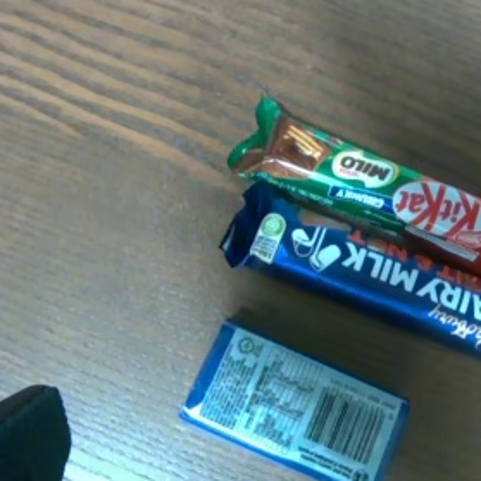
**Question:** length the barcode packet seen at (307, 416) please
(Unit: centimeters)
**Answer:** 7.4

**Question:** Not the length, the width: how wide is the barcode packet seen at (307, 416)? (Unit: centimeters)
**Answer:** 3.7

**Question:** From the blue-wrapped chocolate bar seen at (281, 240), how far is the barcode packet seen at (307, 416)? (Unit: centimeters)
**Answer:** 6.7

